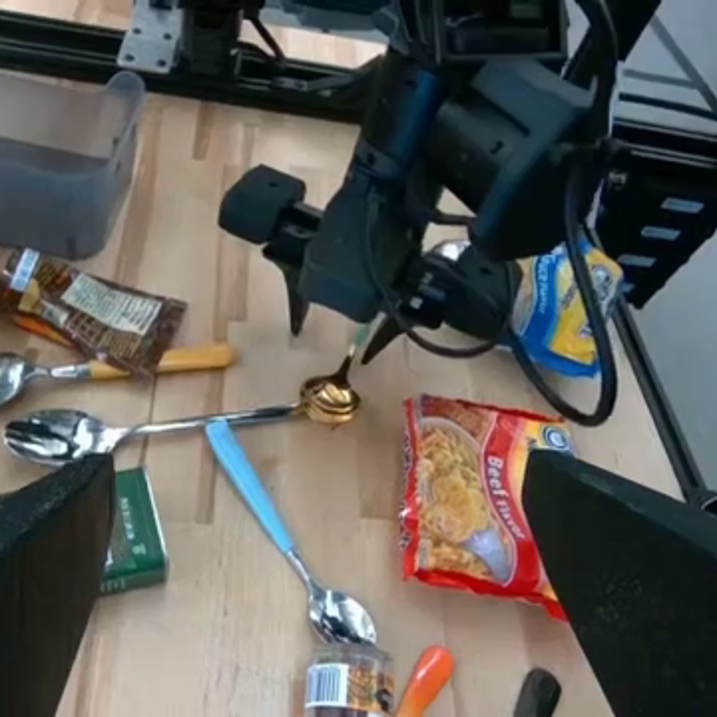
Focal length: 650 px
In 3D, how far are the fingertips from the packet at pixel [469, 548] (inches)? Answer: 10.7
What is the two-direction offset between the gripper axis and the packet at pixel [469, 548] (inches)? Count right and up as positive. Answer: [3.9, -6.2]
